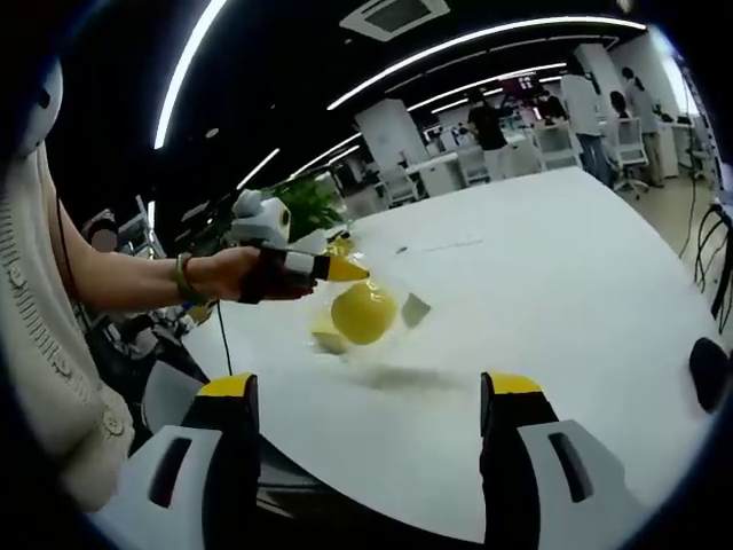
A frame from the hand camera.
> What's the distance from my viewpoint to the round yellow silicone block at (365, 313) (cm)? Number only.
28.6
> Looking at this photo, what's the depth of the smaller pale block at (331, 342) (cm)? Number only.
42.7
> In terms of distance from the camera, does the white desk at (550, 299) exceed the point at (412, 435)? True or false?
true
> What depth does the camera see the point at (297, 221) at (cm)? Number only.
93.3
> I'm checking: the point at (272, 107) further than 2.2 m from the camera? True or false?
true
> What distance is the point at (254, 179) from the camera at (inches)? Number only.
211.1
